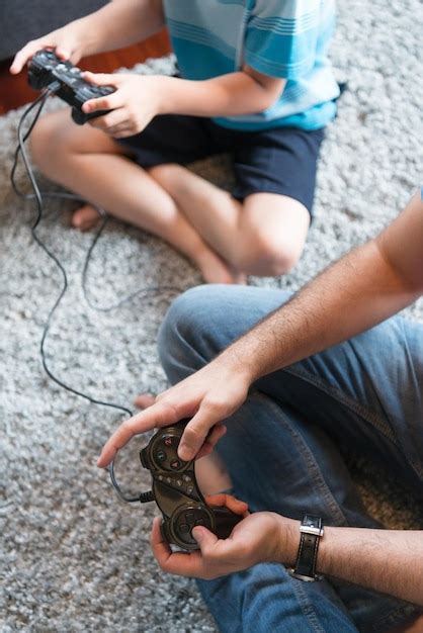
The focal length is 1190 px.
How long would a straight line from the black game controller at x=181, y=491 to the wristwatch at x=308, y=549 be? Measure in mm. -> 155 mm
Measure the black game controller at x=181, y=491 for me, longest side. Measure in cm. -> 13.7 cm
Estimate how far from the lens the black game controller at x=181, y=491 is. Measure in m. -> 1.335 m
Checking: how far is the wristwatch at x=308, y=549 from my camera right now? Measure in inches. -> 52.0 in
